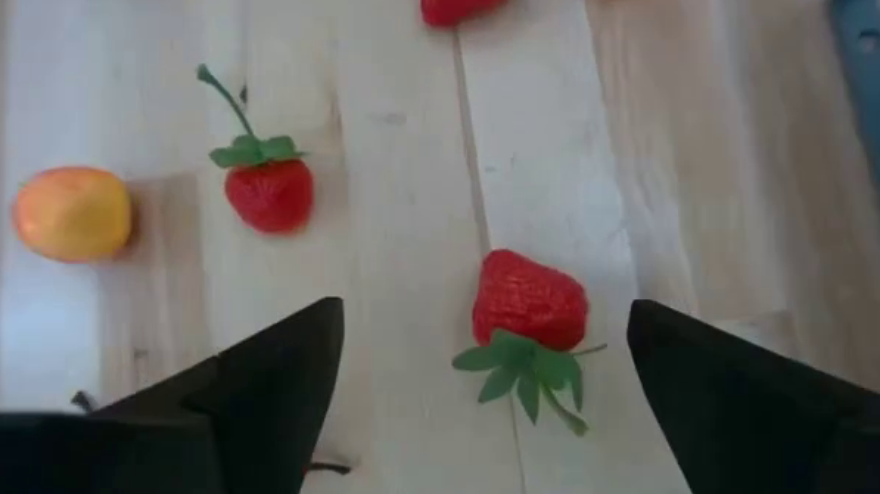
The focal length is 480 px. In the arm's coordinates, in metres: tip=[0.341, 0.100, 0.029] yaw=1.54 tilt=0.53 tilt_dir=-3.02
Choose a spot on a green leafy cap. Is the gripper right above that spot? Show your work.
Green leafy cap: at (513, 356)
Spot straight below the gripper: (488, 316)
Gap right in the image ≈ 0.007 m
Gap up in the image ≈ -0.011 m
Image right, in the arm's axes = (cos(yaw), sin(yaw)) = (cos(1.54), sin(1.54)) = (0.031, 1.000)
Image up, in the arm's axes = (-sin(yaw), cos(yaw)) = (-1.000, 0.031)
Move = gap right × image right + gap up × image up = 0.007 × (0.031, 1.000) + (-0.011) × (-1.000, 0.031) = (0.011, 0.007) m
Target = tip + move = (0.341, 0.100) + (0.011, 0.007) = (0.352, 0.107) m
Distance to move = √(0.011² + 0.007²) = 0.013 m
Lined up (within 0.02 m)? 0.013 < 0.02, so yes
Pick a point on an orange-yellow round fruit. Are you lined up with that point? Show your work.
Orange-yellow round fruit: at (71, 214)
Spot straight below the gripper: (488, 316)
Gap right in the image ≈ -0.122 m
Gap up in the image ≈ 0.029 m
Image right, in the arm's axes = (cos(yaw), sin(yaw)) = (cos(1.54), sin(1.54)) = (0.031, 1.000)
Image up, in the arm's axes = (-sin(yaw), cos(yaw)) = (-1.000, 0.031)
Move = gap right × image right + gap up × image up = -0.122 × (0.031, 1.000) + 0.029 × (-1.000, 0.031) = (-0.033, -0.121) m
Target = tip + move = (0.341, 0.100) + (-0.033, -0.121) = (0.308, -0.021) m
Distance to move = √((-0.033)² + (-0.121)²) = 0.125 m
Lined up (within 0.02 m)? 0.125 ≥ 0.02, so no
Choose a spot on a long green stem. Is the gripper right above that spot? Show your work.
Long green stem: at (227, 98)
Spot straight below the gripper: (488, 316)
Gap right in the image ≈ -0.089 m
Gap up in the image ≈ 0.075 m
Image right, in the arm's axes = (cos(yaw), sin(yaw)) = (cos(1.54), sin(1.54)) = (0.031, 1.000)
Image up, in the arm's axes = (-sin(yaw), cos(yaw)) = (-1.000, 0.031)
Move = gap right × image right + gap up × image up = -0.089 × (0.031, 1.000) + 0.075 × (-1.000, 0.031) = (-0.078, -0.087) m
Target = tip + move = (0.341, 0.100) + (-0.078, -0.087) = (0.263, 0.013) m
Distance to move = √((-0.078)² + (-0.087)²) = 0.117 m
Lined up (within 0.02 m)? 0.117 ≥ 0.02, so no
